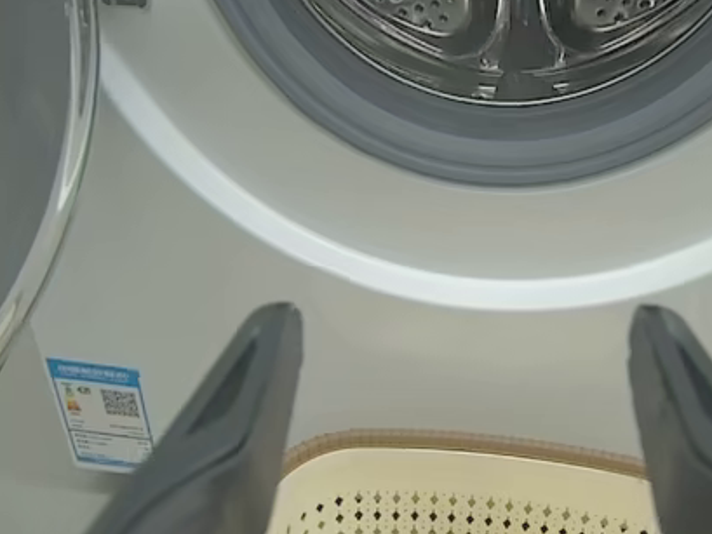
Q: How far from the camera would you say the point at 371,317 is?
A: It's about 0.521 metres away.
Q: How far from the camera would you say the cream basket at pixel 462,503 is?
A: It's about 0.547 metres away.
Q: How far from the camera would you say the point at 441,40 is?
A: It's about 0.455 metres away.
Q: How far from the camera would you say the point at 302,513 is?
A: It's about 0.534 metres away.
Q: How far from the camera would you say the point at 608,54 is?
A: It's about 0.439 metres away.
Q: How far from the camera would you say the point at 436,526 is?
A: It's about 0.557 metres away.
